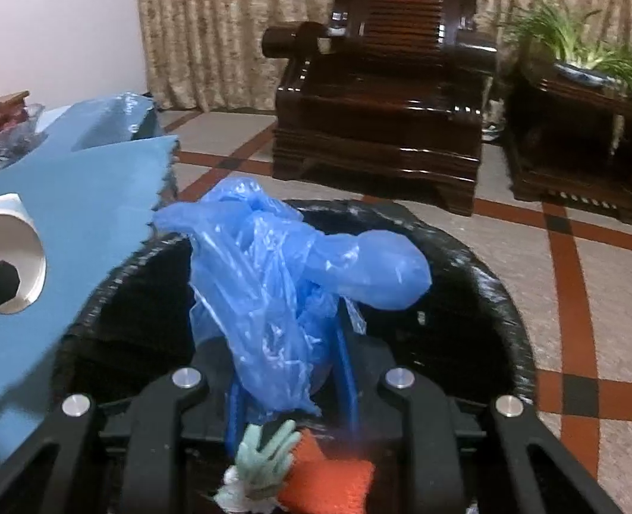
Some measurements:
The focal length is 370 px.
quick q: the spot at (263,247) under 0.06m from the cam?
no

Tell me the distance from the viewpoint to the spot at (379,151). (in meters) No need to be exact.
1.2m

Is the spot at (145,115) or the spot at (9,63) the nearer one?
the spot at (145,115)

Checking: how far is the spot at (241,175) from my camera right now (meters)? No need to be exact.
1.5m

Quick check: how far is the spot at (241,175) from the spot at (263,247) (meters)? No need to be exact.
1.5m

